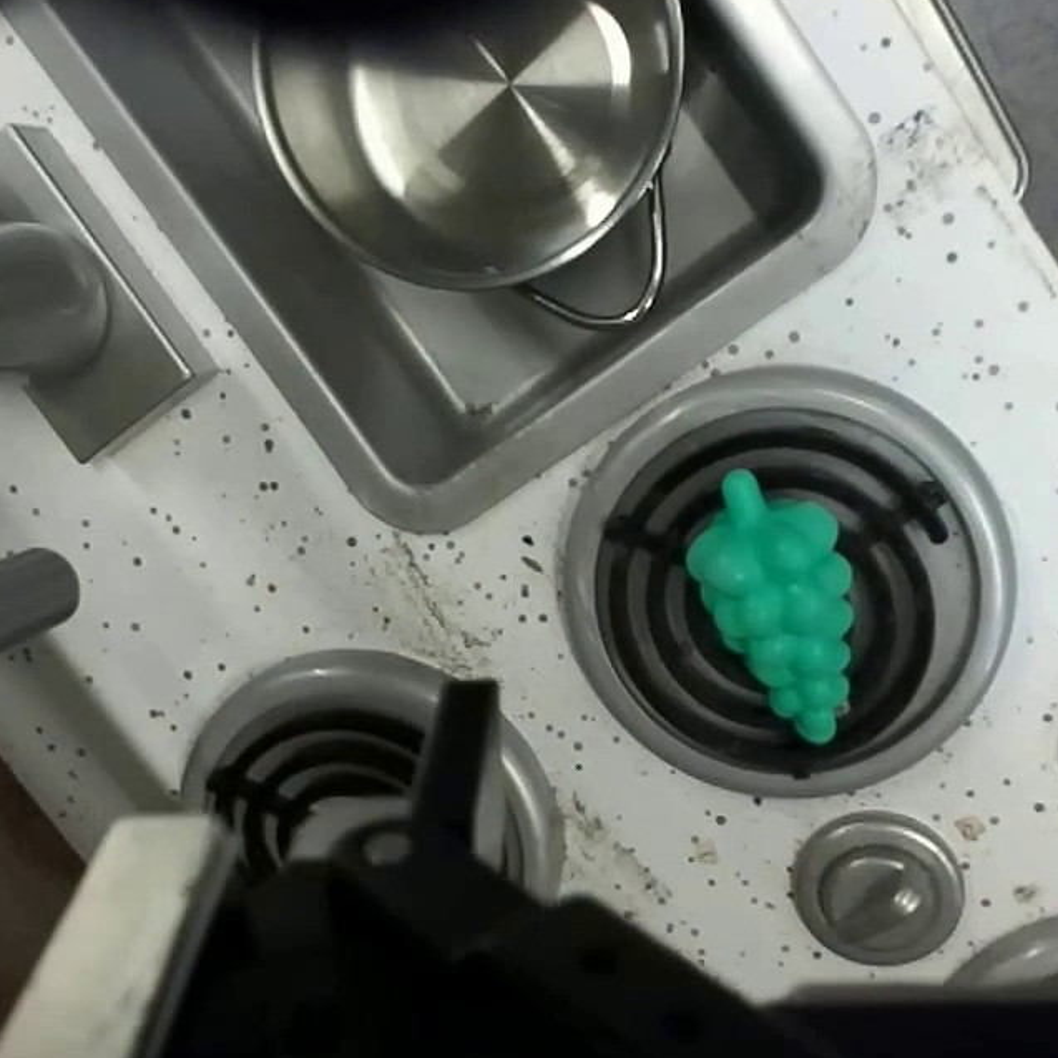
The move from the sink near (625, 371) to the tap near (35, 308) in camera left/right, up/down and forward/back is 166 mm to the left, 13 mm up and 30 mm back.
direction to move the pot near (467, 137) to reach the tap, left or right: left
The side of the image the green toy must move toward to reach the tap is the left.
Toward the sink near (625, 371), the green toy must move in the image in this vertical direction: up.
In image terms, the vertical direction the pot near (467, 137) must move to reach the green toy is down.
